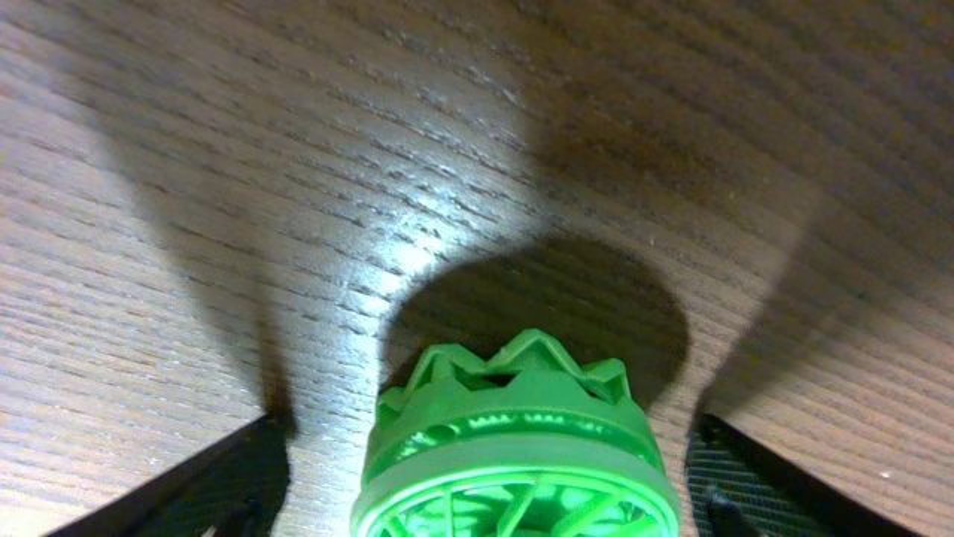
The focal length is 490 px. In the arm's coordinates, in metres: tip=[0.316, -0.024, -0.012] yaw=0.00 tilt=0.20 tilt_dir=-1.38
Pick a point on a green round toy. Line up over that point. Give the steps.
Green round toy: at (515, 449)
Where the gripper would land: (475, 429)
Gap right in the image ≈ 0.005 m
Gap up in the image ≈ 0.029 m (measured parallel to the ground, though from here the point appears below the landing spot)
Image right, in the arm's axes = (cos(yaw), sin(yaw)) = (cos(0.00), sin(0.00)) = (1.000, 0.000)
Image up, in the arm's axes = (-sin(yaw), cos(yaw)) = (0.000, 1.000)
Move = gap right · image right + gap up · image up = 0.005 · (1.000, 0.000) + 0.029 · (0.000, 1.000) = (0.005, 0.029) m
New position = tip + move = (0.316, -0.024) + (0.005, 0.029) = (0.321, 0.005) m
Length of the move = √(0.005² + 0.029²) = 0.029 m
Lined up already (within 0.02 m)? 0.029 ≥ 0.02, so no
